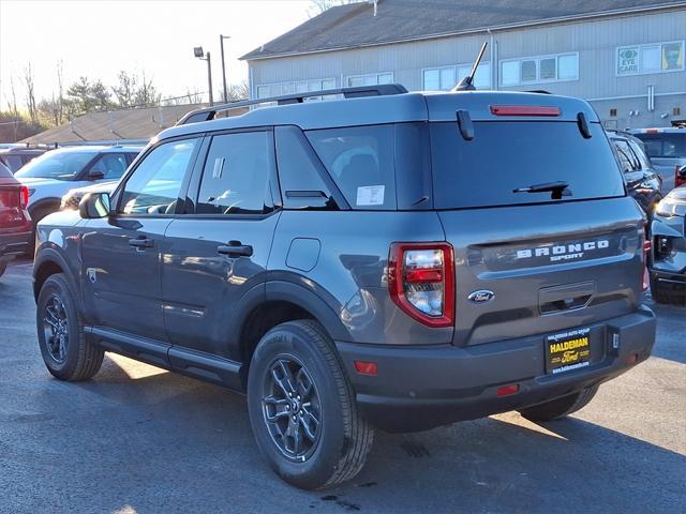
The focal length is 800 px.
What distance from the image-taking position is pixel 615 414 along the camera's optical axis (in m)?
5.25

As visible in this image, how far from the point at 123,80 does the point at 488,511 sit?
8017cm

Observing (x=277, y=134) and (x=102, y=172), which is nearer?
(x=277, y=134)

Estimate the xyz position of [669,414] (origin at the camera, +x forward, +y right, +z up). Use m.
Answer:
(5.21, 2.13, -1.03)

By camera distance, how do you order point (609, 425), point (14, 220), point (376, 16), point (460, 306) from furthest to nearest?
point (376, 16) → point (14, 220) → point (609, 425) → point (460, 306)

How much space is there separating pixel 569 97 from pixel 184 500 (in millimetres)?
3000

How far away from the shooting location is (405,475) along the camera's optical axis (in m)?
4.29

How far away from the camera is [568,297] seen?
3.91 meters

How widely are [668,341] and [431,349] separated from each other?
4.44 metres

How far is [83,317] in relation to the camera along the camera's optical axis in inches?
230

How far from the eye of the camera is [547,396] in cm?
390

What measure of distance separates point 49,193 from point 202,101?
52555 mm

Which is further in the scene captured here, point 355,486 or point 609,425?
point 609,425

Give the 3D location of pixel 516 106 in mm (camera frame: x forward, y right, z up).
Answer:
(4066, 883, 768)

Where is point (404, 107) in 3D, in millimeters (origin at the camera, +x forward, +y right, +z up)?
(3768, 291, 707)

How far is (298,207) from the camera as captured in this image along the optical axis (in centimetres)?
416

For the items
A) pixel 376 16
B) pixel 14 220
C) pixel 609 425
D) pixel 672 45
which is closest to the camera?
pixel 609 425

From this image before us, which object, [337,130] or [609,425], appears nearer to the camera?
[337,130]

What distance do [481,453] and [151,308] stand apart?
2.22 metres

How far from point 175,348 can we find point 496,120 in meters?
2.40

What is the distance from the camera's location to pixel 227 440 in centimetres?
488

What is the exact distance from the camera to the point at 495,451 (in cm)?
463

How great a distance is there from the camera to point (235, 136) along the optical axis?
4684mm
